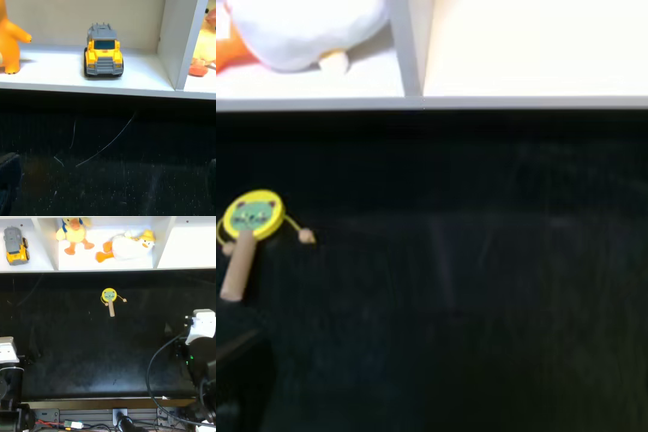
1. What is the forward (approach-axis) distance from the jaw tips to the rattle drum at (249, 234), in centimeters? Answer in JSON.
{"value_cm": 20.7}
2. From the gripper's perspective, how far above or below its aim is the soft white plush duck at (308, 30), in centimeters? Answer in JSON. Positive means down.
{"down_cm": -6.3}
3. So is the soft white plush duck at (308, 30) left of the fingers, or right of them? Answer in JSON.
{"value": "left"}
